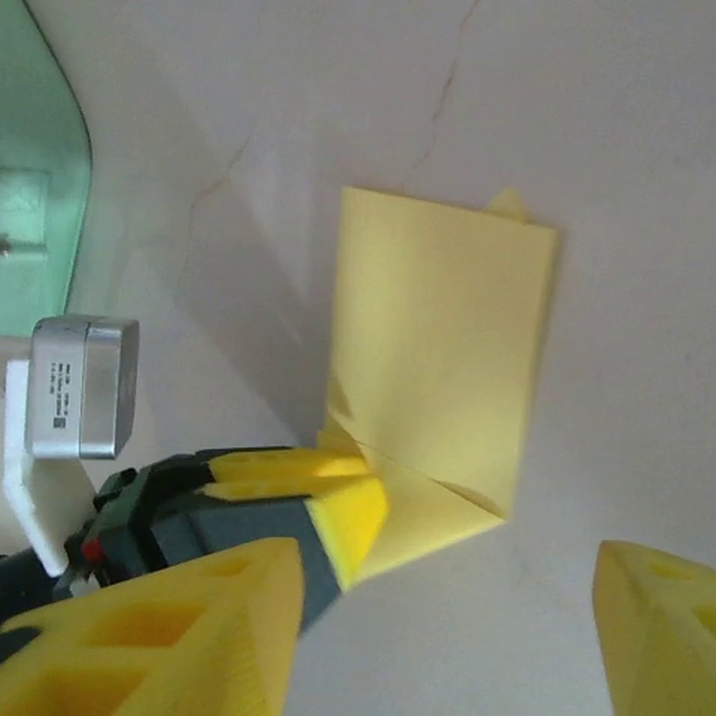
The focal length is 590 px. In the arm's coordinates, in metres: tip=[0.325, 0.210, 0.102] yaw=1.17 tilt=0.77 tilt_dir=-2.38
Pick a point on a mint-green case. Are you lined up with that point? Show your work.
Mint-green case: pixel (27, 137)
Spot straight below the gripper: (666, 438)
Gap right in the picture ≈ -0.405 m
Gap up in the picture ≈ 0.120 m
Picture right, in the arm's axes = (cos(yaw), sin(yaw)) = (cos(1.17), sin(1.17)) = (0.390, 0.921)
Picture up, in the arm's axes = (-sin(yaw), cos(yaw)) = (-0.921, 0.390)
Move = gap right × picture right + gap up × picture up = -0.405 × (0.390, 0.921) + 0.120 × (-0.921, 0.390) = (-0.268, -0.326) m
Target = tip + move = (0.325, 0.210) + (-0.268, -0.326) = (0.057, -0.116) m
Length of the move = √((-0.268)² + (-0.326)²) = 0.422 m
Lined up (within 0.02 m)? 0.422 ≥ 0.02, so no
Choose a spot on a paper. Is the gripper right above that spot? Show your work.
Paper: pixel (440, 291)
Spot straight below the gripper: (666, 438)
Gap right in the picture ≈ -0.082 m
Gap up in the picture ≈ 0.036 m
Picture right, in the arm's axes = (cos(yaw), sin(yaw)) = (cos(1.17), sin(1.17)) = (0.390, 0.921)
Picture up, in the arm's axes = (-sin(yaw), cos(yaw)) = (-0.921, 0.390)
Move = gap right × picture right + gap up × picture up = -0.082 × (0.390, 0.921) + 0.036 × (-0.921, 0.390) = (-0.065, -0.061) m
Target = tip + move = (0.325, 0.210) + (-0.065, -0.061) = (0.260, 0.149) m
Length of the move = √((-0.065)² + (-0.061)²) = 0.089 m
Lined up (within 0.02 m)? 0.089 ≥ 0.02, so no
